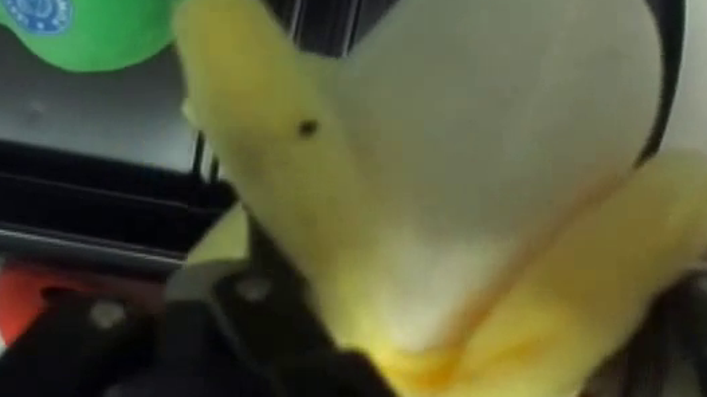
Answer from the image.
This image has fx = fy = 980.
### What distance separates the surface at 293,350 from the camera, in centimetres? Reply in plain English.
Close to 11.1 centimetres.

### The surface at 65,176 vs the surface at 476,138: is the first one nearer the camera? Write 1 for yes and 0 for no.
0

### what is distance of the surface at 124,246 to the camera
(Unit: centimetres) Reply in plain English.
Close to 30.9 centimetres.

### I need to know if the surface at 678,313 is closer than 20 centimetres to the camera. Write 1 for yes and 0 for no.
1

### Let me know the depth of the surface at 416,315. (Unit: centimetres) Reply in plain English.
14.2 centimetres.

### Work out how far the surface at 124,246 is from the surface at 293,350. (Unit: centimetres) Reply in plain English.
Roughly 20.9 centimetres.

